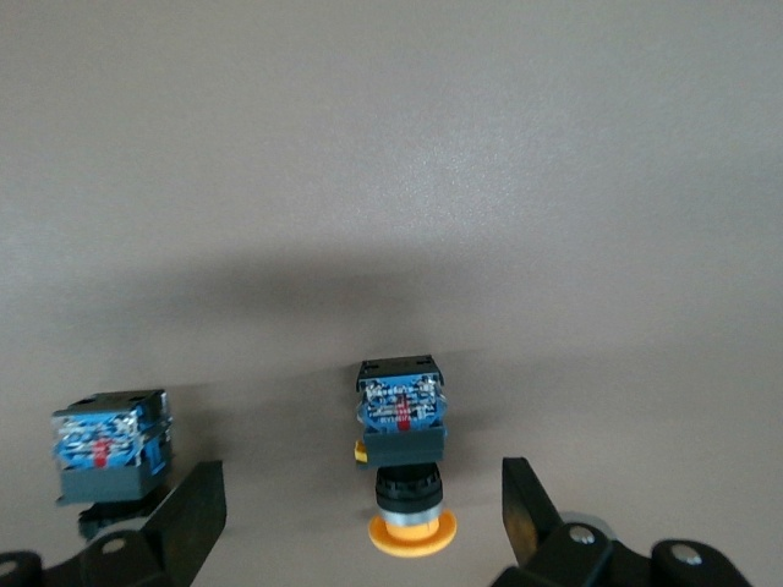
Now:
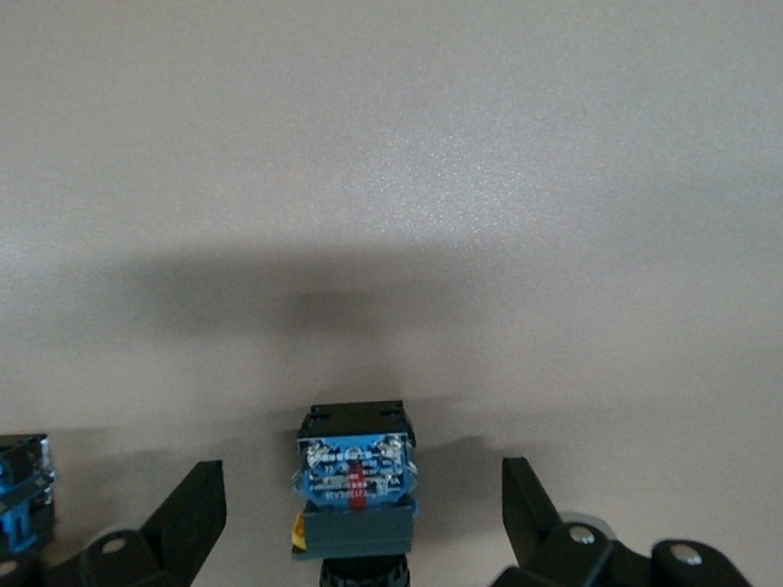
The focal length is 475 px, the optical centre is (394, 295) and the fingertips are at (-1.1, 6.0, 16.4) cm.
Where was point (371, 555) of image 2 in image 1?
[414, 463]
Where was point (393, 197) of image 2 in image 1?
[419, 201]
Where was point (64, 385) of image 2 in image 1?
[176, 351]
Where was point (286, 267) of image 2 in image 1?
[341, 256]
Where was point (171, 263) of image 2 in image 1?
[254, 258]
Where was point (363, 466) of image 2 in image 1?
[407, 398]
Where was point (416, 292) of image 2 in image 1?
[439, 272]
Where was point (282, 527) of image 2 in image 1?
[348, 445]
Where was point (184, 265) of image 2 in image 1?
[263, 259]
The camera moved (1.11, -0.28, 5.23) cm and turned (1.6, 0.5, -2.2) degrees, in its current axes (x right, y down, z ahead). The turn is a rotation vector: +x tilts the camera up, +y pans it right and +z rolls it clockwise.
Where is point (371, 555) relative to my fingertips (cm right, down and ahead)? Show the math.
In image 1: (414, 463)
Lens distortion: small
Without the rotation = (414, 463) rotated by (-1.6, -0.5, 2.2) degrees = (403, 479)
Parallax in y = 479 - 555 = -76 px
Pixels from centre = 479 - 295 = 184 px
Depth = (focal length × move down - pixels from centre × move ahead) / parallax = (475 × (-0.28) - 184 × 5.23) / (-76) = (-133 - 962.32) / (-76) = -1095.32 / (-76) = 14.4 cm
Right of the camera = (x - centre x) × depth / focal length = (371 - 394) × 14.4 / 475 = -0.7 cm
Down from the camera = (y - centre y) × depth / focal length = (555 - 295) × 14.4 / 475 = 7.9 cm
Offset = (right, down, depth) - fingertips = (-0.7, 7.9, 14.4) - (-1.1, 6.0, 16.4) = (0.4, 1.9, -2.0) cm
Is that point where the fingertips would close? no
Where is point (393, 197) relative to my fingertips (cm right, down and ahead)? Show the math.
In image 1: (419, 201)
Lens distortion: small
Without the rotation = (419, 201) rotated by (-1.6, -0.5, 2.2) degrees = (418, 216)
Parallax in x = 418 - 393 = 25 px
Pixels from centre = 418 - 394 = 24 px
Depth = (focal length × move right - pixels from centre × move ahead) / parallax = (475 × 1.11 - 24 × 5.23) / 25 = (527.25 - 125.52) / 25 = 401.73 / 25 = 16.1 cm
Right of the camera = (x - centre x) × depth / focal length = (393 - 394) × 16.1 / 475 = 0.0 cm
Down from the camera = (y - centre y) × depth / focal length = (197 - 295) × 16.1 / 475 = -3.3 cm
Offset = (right, down, depth) - fingertips = (0.0, -3.3, 16.1) - (-1.1, 6.0, 16.4) = (1.1, -9.3, -0.3) cm
Is that point where the fingertips would close? no
